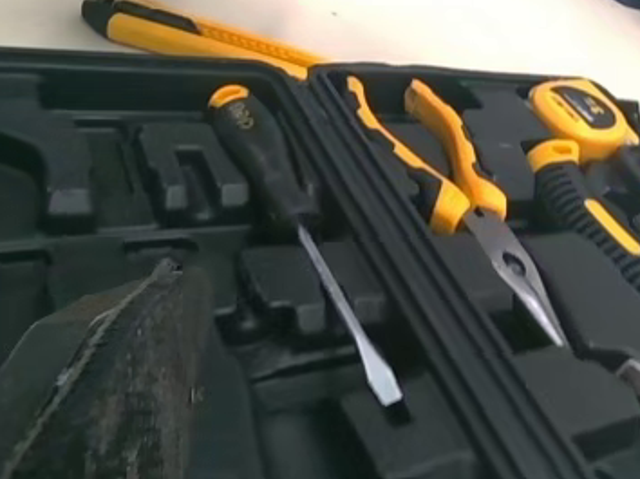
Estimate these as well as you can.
the spot at [100, 35] z distance from camera:
34 cm
the spot at [326, 302] depth estimate:
22 cm
depth excess of the spot at [610, 212] over the spot at [315, 366]:
8 cm
distance the spot at [310, 187] to the spot at [315, 366]:
8 cm
depth of the spot at [235, 286]:
22 cm
measured depth of the spot at [284, 37]:
39 cm
depth of the spot at [310, 187]:
26 cm
